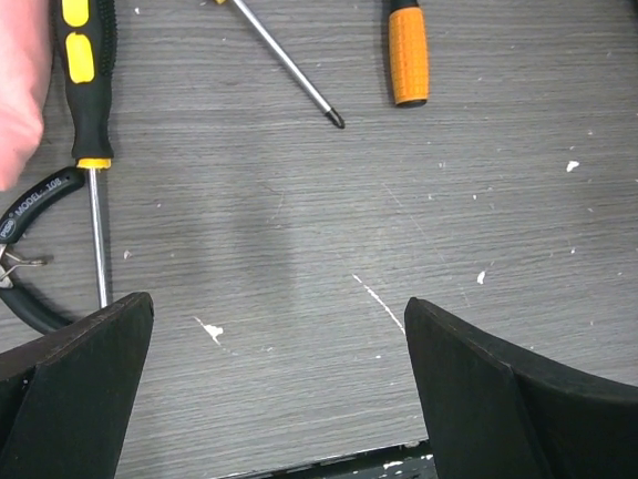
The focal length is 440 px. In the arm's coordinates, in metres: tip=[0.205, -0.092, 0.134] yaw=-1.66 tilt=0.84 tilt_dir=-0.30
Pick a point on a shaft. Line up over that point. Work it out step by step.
Shaft: at (95, 200)
Where the gripper would land: (233, 268)
Error right in the picture: about -0.077 m
Error up in the picture: about 0.039 m
Picture right, in the arm's axes = (cos(yaw), sin(yaw)) = (cos(-1.66), sin(-1.66)) = (-0.089, -0.996)
Picture up, in the arm's axes = (-sin(yaw), cos(yaw)) = (0.996, -0.089)
Move = error right * picture right + error up * picture up = -0.077 * (-0.089, -0.996) + 0.039 * (0.996, -0.089) = (0.046, 0.073) m
Goal = tip + move = (0.205, -0.092) + (0.046, 0.073) = (0.251, -0.019) m
Length of the move = sqrt(0.046^2 + 0.073^2) = 0.086 m
Already lined up (within 0.02 m)? 0.086 >= 0.02, so no
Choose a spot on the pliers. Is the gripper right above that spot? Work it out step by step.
Pliers: at (35, 314)
Where the gripper would land: (233, 268)
Error right in the picture: about -0.109 m
Error up in the picture: about -0.023 m
Picture right, in the arm's axes = (cos(yaw), sin(yaw)) = (cos(-1.66), sin(-1.66)) = (-0.089, -0.996)
Picture up, in the arm's axes = (-sin(yaw), cos(yaw)) = (0.996, -0.089)
Move = error right * picture right + error up * picture up = -0.109 * (-0.089, -0.996) + (-0.023) * (0.996, -0.089) = (-0.013, 0.111) m
Goal = tip + move = (0.205, -0.092) + (-0.013, 0.111) = (0.192, 0.019) m
Length of the move = sqrt((-0.013)^2 + 0.111^2) = 0.112 m
Lined up (within 0.02 m)? 0.112 >= 0.02, so no
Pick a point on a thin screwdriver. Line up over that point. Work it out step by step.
Thin screwdriver: at (279, 52)
Where the gripper would land: (233, 268)
Error right in the picture: about 0.024 m
Error up in the picture: about 0.127 m
Picture right, in the arm's axes = (cos(yaw), sin(yaw)) = (cos(-1.66), sin(-1.66)) = (-0.089, -0.996)
Picture up, in the arm's axes = (-sin(yaw), cos(yaw)) = (0.996, -0.089)
Move = error right * picture right + error up * picture up = 0.024 * (-0.089, -0.996) + 0.127 * (0.996, -0.089) = (0.124, -0.035) m
Goal = tip + move = (0.205, -0.092) + (0.124, -0.035) = (0.329, -0.127) m
Length of the move = sqrt(0.124^2 + (-0.035)^2) = 0.129 m
Already lined up (within 0.02 m)? 0.129 >= 0.02, so no
